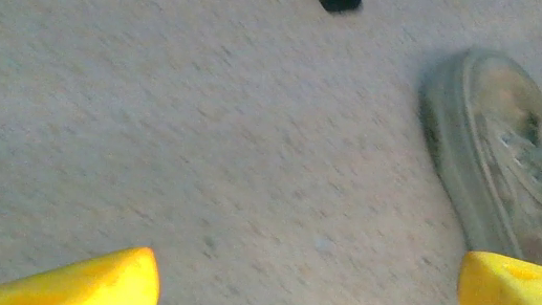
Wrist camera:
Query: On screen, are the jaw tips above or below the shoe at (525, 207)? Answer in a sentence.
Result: In the photo, the jaw tips are below the shoe at (525, 207).
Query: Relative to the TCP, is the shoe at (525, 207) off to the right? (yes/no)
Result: Yes.
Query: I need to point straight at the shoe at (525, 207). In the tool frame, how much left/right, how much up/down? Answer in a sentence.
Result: To center the shoe at (525, 207) on the tool axis, the gripper moves 13 cm right and 8 cm down.
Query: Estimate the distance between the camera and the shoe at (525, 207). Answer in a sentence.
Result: The camera is separated from the shoe at (525, 207) by 23 cm.
